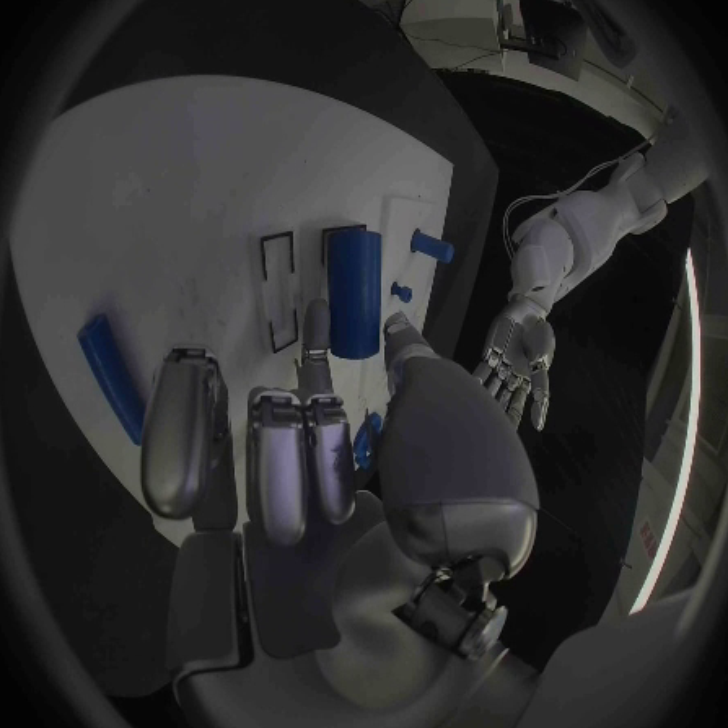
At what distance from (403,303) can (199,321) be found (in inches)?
8.27

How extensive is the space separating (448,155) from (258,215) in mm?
263

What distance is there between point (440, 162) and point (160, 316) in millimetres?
294

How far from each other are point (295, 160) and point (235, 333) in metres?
0.085

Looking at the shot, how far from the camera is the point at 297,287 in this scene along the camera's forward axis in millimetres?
120

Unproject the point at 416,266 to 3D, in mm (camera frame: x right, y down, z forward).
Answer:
(61, -91, 242)

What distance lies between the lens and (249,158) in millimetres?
79

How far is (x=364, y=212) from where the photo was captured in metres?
0.154

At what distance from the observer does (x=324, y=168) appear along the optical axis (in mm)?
113

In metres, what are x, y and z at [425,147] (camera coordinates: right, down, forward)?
(0.066, -0.181, 0.181)

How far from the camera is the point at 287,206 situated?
0.106 m

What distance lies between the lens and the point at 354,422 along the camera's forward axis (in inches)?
10.95

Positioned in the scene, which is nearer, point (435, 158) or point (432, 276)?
point (435, 158)

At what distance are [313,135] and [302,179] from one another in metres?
0.023

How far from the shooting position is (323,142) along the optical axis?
104mm

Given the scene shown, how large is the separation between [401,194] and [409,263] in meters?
0.062

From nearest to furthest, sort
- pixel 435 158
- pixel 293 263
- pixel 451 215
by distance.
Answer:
pixel 293 263
pixel 435 158
pixel 451 215

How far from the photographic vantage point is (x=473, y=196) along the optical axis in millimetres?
347

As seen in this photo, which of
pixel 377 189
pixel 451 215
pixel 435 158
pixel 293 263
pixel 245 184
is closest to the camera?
pixel 245 184

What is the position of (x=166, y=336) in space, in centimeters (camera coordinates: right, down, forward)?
(-9.4, -1.1, 7.8)

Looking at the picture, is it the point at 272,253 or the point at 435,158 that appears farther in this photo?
the point at 435,158

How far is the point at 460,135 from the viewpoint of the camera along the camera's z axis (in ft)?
0.763

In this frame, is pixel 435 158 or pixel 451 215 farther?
pixel 451 215
